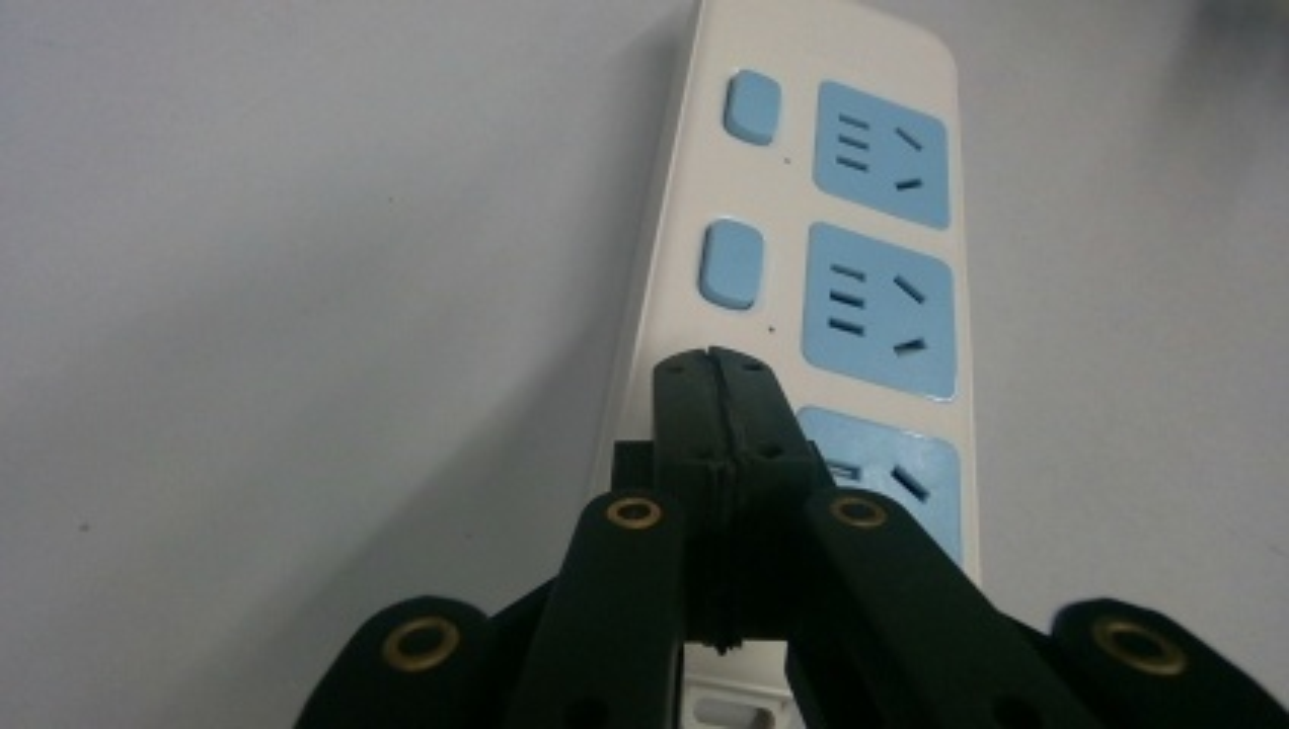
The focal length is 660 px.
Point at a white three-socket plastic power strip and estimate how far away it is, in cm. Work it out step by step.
Pixel: (822, 274)
Opposite edges: (644, 234), (966, 300)
Apparent span = sqrt((966 - 644)^2 + (300 - 234)^2) = 329 px
Real span ≈ 7.0 cm
Distance from the camera = focal length * real span / apparent span = 660 * 7.0 / 329 = 14.0 cm
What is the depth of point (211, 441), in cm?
11.9
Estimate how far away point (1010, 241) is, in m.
0.19
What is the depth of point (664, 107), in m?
0.18
